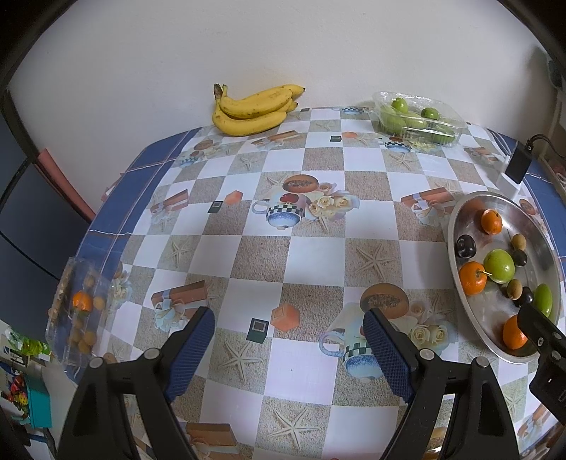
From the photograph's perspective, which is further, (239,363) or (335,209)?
(335,209)

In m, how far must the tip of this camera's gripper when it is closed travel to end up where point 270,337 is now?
0.10

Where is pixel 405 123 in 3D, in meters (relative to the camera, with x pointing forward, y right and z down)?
(0.307, 0.217, -0.231)

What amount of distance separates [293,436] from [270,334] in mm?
112

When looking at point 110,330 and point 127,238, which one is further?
point 127,238

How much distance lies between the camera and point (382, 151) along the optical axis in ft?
1.06

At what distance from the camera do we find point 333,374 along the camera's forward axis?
0.18 m

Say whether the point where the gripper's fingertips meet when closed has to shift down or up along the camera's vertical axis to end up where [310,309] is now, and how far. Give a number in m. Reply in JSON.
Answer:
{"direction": "down", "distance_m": 0.028}

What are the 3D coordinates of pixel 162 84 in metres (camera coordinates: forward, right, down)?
(0.407, -0.353, -0.467)

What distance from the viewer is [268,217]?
295 mm

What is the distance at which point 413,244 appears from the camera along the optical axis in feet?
0.76

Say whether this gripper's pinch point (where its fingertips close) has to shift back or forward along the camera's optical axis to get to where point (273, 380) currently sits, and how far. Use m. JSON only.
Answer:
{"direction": "forward", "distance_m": 0.057}

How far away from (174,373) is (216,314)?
18.0 cm

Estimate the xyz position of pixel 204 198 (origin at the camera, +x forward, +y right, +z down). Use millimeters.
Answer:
(345, -139, -86)

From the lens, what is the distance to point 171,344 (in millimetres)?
74

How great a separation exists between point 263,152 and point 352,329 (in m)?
0.33

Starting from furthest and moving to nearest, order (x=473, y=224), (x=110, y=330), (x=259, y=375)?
(x=110, y=330)
(x=473, y=224)
(x=259, y=375)

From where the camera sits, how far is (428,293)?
0.20 metres

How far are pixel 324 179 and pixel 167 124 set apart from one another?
0.56 meters

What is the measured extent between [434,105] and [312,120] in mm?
299

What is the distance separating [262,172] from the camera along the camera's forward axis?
13.67 inches

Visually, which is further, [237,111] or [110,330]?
[237,111]

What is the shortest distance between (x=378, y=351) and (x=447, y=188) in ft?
1.00

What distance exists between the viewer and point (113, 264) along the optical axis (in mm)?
318

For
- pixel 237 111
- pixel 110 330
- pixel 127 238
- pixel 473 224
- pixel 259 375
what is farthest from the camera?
pixel 237 111

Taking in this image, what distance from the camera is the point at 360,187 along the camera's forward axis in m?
0.29

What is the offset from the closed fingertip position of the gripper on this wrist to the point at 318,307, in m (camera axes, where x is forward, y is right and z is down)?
(0.088, 0.033, 0.026)
